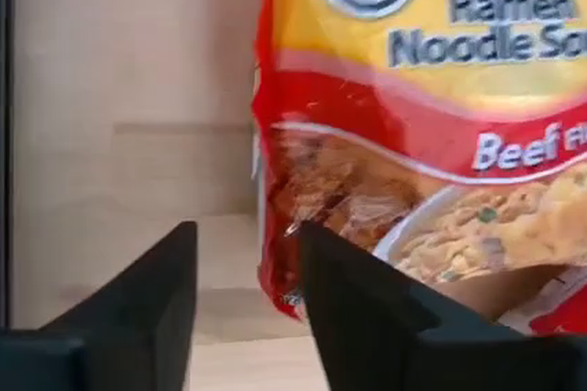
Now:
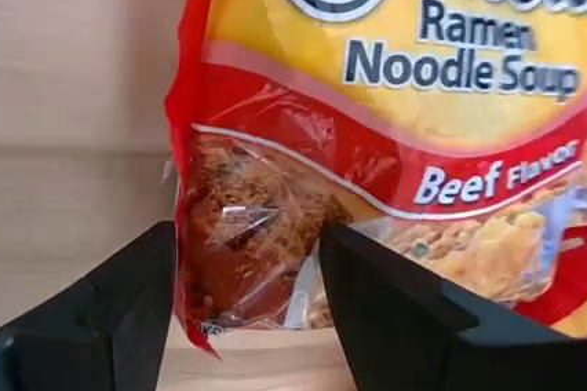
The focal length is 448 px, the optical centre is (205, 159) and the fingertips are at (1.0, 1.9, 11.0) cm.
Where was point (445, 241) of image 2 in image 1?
[512, 205]
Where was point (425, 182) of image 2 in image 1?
[480, 149]
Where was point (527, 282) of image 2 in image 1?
out of view
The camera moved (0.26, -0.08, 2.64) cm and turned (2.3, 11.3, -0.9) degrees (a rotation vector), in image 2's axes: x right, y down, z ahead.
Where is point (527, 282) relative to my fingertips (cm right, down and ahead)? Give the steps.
Same point in image 1: out of view, so can't triangulate
Estimated depth: about 12.7 cm
Right of the camera: about 9.3 cm
Down from the camera: about 3.5 cm
From the fingertips = (right, down, depth) - fingertips = (9.3, 3.5, 12.7) - (1.0, 1.9, 11.0) = (8.3, 1.6, 1.7) cm
Would closing now pinch that exact spot? no
